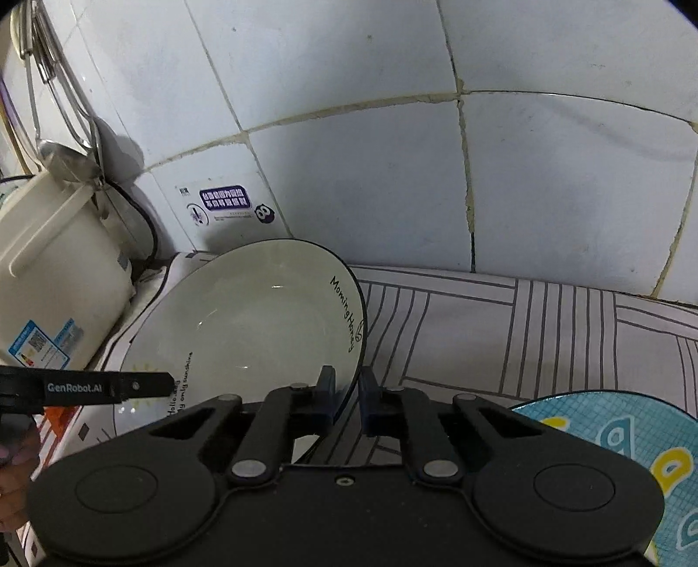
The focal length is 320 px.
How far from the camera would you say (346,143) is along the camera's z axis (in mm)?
191

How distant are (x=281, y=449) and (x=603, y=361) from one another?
0.184 m

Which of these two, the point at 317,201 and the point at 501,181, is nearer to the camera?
the point at 501,181

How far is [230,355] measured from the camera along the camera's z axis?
22.2 cm

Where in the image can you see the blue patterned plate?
[620,441]

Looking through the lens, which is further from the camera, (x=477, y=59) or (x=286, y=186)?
(x=286, y=186)

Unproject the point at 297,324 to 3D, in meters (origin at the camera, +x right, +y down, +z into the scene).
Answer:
(-0.030, 0.015, 0.206)

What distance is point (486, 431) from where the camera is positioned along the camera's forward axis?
6.9 cm

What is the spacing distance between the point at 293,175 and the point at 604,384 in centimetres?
25.0

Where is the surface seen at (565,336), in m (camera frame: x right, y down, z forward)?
(0.134, 0.021, 0.163)

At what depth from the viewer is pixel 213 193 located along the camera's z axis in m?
0.275

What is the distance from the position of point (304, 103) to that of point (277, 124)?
2.8 cm

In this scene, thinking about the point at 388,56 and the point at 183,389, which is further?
the point at 183,389

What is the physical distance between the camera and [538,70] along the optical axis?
4.24 inches

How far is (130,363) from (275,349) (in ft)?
0.442

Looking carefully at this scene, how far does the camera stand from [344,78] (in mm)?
155

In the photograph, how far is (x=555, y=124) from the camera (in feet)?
0.410

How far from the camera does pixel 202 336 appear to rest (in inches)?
9.68
